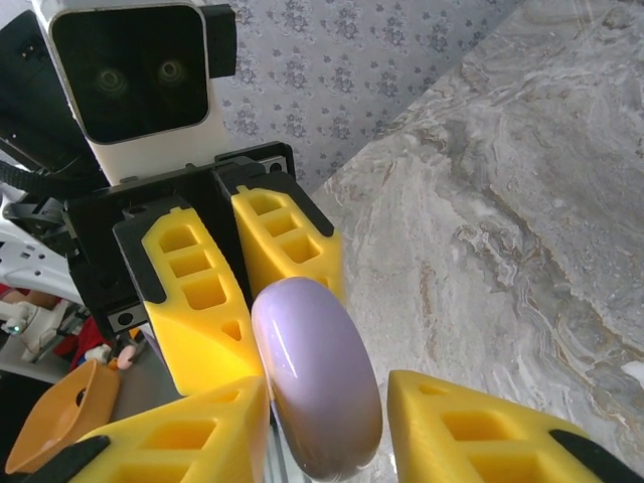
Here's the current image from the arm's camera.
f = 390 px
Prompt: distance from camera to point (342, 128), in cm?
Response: 73.2 cm

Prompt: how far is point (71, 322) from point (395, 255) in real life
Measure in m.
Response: 1.110 m

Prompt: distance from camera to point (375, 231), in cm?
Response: 55.5 cm

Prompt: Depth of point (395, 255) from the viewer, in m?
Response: 0.505 m

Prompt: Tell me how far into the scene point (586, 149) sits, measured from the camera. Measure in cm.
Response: 41.4 cm

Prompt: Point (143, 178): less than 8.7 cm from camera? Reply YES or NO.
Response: NO

